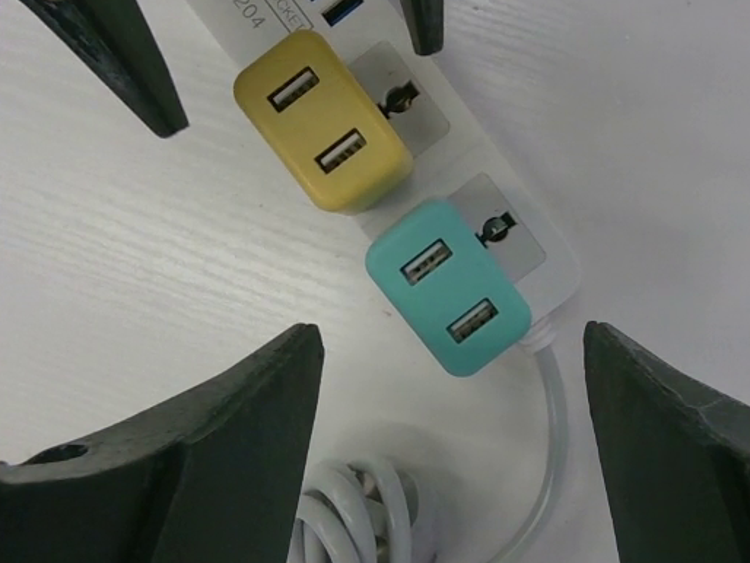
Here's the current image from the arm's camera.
Q1. If the teal plug at (431,267) were pushed toward the left edge of the photo, would it get horizontally farther from the yellow plug at (311,111)?
A1. no

Q2. Suppose you tipped the photo onto its side so its top edge faced right. Which of the teal plug at (431,267) or the yellow plug at (311,111) would sit nearer the left edge?
A2. the teal plug

Q3. Plotting raw top-origin pixel (x, y) centers on a standard y-up chart, which point sits nearer the chart's bottom, the teal plug at (431,267) or the yellow plug at (311,111)?
A3. the yellow plug

Q4. From the camera's view, the yellow plug at (311,111) is on which side of the teal plug at (431,267): left or right?
A4. left

